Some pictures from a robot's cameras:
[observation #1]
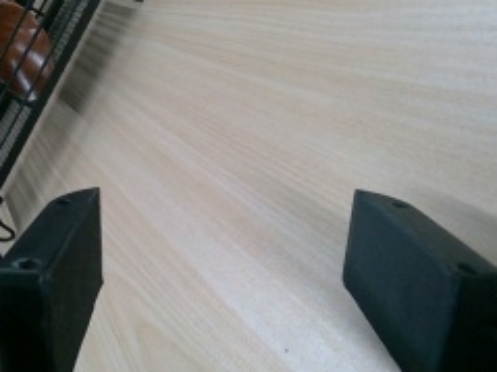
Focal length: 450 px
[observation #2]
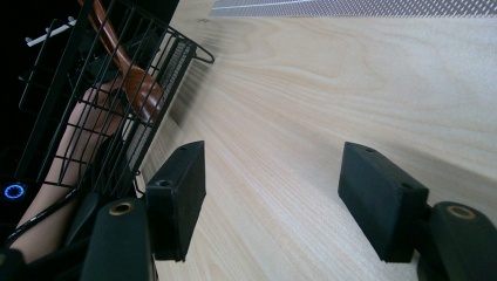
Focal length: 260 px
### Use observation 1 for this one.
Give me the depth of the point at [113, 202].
23.5cm

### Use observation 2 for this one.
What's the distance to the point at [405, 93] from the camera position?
12.1cm

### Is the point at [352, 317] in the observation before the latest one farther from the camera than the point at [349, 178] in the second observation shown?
yes

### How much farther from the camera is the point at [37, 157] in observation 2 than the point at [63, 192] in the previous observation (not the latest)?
79.9cm

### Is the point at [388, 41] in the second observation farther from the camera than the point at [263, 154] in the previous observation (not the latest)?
no

